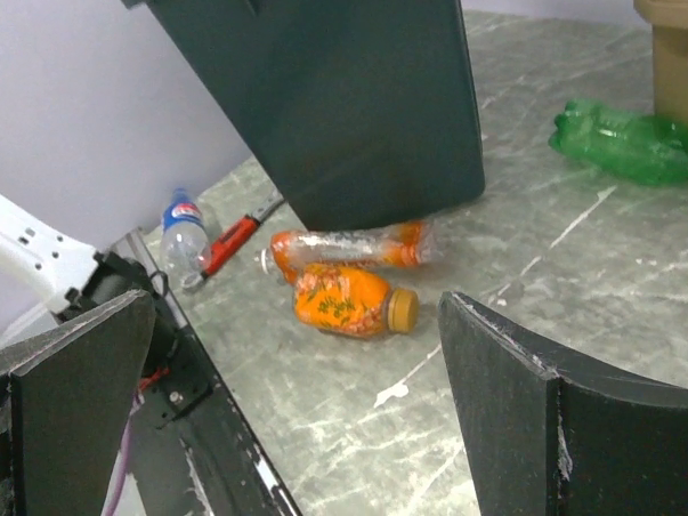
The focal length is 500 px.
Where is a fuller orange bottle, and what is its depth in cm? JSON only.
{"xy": [347, 304], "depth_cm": 47.2}
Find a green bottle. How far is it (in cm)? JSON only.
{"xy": [642, 147], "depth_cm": 46.3}
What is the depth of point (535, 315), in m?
0.44
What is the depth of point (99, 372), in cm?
11.4
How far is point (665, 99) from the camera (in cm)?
45.8
